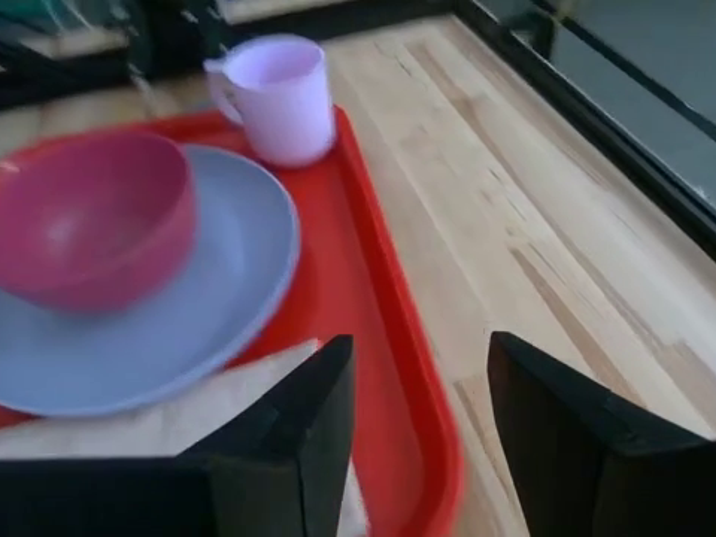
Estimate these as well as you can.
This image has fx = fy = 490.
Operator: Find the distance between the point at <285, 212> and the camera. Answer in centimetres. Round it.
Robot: roughly 38 centimetres
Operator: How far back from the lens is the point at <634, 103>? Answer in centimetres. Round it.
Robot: roughly 202 centimetres
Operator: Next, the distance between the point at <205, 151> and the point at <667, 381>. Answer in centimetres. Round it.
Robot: roughly 41 centimetres
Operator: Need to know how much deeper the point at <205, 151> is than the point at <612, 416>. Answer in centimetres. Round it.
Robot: roughly 38 centimetres
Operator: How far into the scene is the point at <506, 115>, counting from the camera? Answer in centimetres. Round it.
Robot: roughly 50 centimetres
